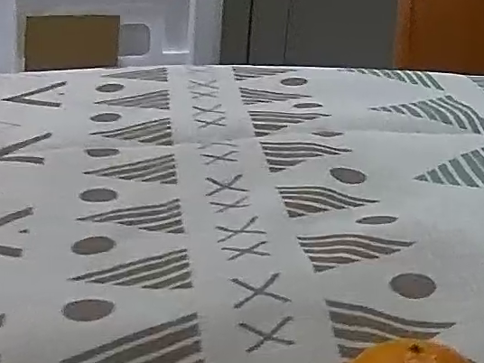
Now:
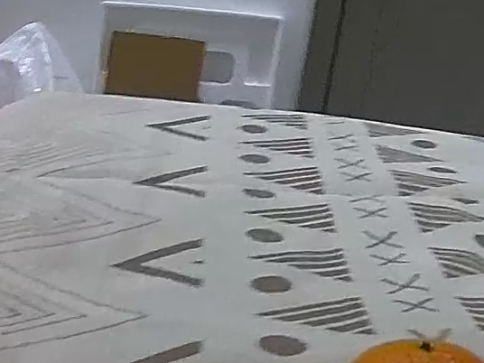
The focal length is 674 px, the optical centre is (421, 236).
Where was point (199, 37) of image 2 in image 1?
[112, 12]
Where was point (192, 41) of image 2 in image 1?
[106, 16]
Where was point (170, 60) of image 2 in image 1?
[85, 38]
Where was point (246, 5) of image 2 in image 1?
out of view
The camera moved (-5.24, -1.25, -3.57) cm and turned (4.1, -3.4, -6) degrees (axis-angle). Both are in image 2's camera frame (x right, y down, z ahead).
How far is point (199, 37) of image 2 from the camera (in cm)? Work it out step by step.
In image 1: (112, 12)
Lens distortion: too large to triangulate
Depth ≈ 151.7 cm
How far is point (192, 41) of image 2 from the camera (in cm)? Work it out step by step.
In image 1: (106, 16)
Lens distortion: too large to triangulate
Depth ≈ 150.0 cm
